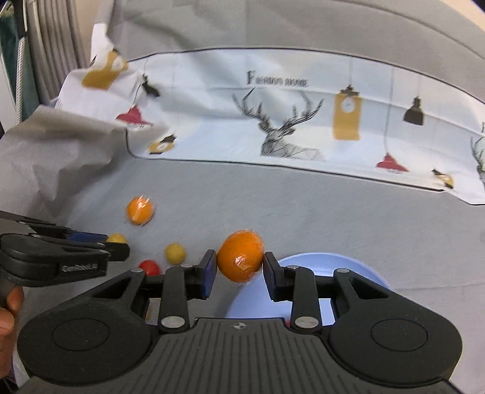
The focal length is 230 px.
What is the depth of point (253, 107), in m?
0.46
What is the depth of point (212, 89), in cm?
44.8
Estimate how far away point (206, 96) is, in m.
0.46
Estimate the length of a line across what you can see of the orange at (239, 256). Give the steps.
Physical size ~ 3.5 cm
Endpoints: (223, 274), (259, 236)
Size in the image = sqrt((259 - 223)**2 + (274 - 236)**2) = 52 px
